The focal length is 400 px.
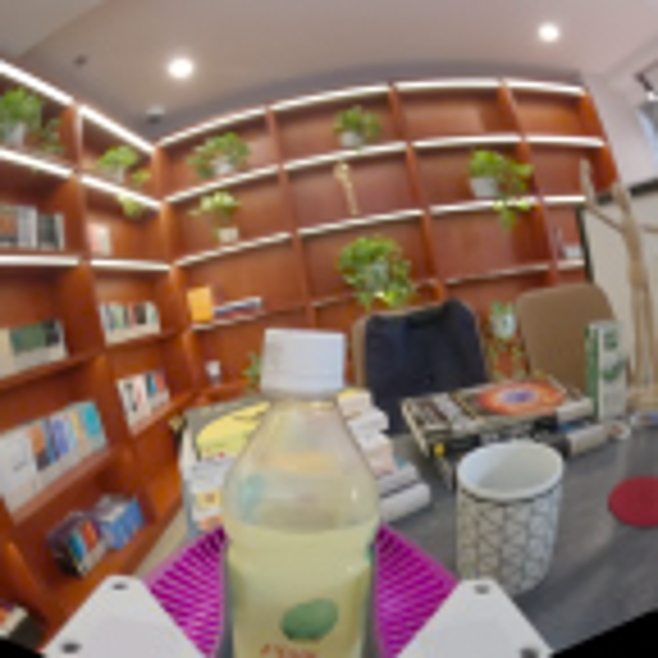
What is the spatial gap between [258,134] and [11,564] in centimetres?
274.0

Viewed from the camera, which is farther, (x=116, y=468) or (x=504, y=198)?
(x=504, y=198)

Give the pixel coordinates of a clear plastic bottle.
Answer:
[303, 541]

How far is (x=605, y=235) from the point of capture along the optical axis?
1146 mm

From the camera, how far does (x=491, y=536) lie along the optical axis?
0.220m

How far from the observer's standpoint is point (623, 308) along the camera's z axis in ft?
3.654

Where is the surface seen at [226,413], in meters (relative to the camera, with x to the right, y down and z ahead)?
(-0.124, 0.101, 0.464)

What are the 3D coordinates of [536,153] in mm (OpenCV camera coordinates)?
(1509, -1291, 2376)

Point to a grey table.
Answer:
(655, 587)

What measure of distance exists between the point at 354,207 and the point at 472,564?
7.765 feet

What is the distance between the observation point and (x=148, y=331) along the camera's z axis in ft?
7.637

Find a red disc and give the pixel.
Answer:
[646,504]

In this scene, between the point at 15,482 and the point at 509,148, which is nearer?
the point at 15,482

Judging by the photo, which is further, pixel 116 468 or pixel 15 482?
pixel 116 468

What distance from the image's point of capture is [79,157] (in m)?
1.517

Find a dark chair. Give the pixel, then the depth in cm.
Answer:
(418, 349), 106.0 cm

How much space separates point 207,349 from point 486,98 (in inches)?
107.21

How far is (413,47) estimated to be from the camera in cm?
202.3

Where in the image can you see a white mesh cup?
(509, 514)

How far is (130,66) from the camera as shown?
1.633m

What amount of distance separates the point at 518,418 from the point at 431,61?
8.785ft

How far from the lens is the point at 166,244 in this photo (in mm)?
2448
